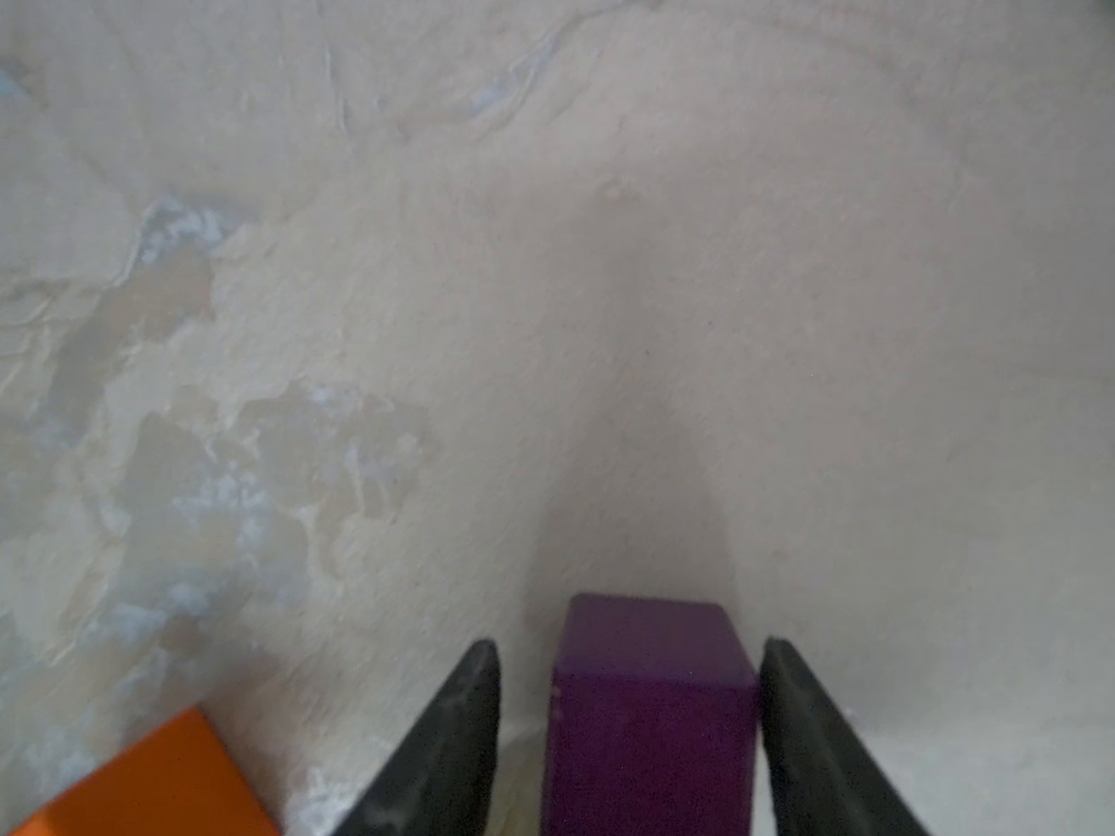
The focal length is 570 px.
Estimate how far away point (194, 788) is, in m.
0.097
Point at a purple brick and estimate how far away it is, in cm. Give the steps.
Location: (656, 698)
Endpoints: (548, 732), (754, 747)
Size in the image = √((754 − 548)² + (747 − 732)²) = 207 px
Actual size ≈ 2.8 cm
Distance = focal length × actual size / size in the image = 570 × 2.8 / 207 = 7.7 cm
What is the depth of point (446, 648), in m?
0.109
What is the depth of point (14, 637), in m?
0.108
